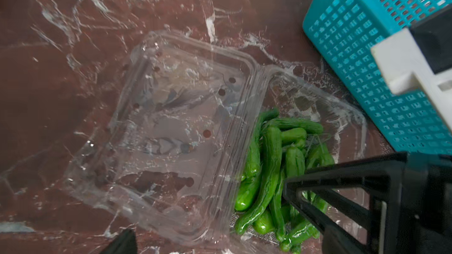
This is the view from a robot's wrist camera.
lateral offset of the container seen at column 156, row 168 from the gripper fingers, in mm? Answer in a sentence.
Relative to the jaws, the side-to-side position of the container seen at column 156, row 168 is 70 mm to the left.
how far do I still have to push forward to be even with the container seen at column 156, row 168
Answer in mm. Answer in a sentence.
Projected onto the approach axis, the distance from the fingertips to the container seen at column 156, row 168 comes to 102 mm.
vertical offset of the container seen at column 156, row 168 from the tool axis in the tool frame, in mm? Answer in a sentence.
For the arm to point straight at the container seen at column 156, row 168, its up/down shift in gripper coordinates is 50 mm down.
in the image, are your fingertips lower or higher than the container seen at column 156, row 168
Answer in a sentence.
The fingertips are lower in the image.
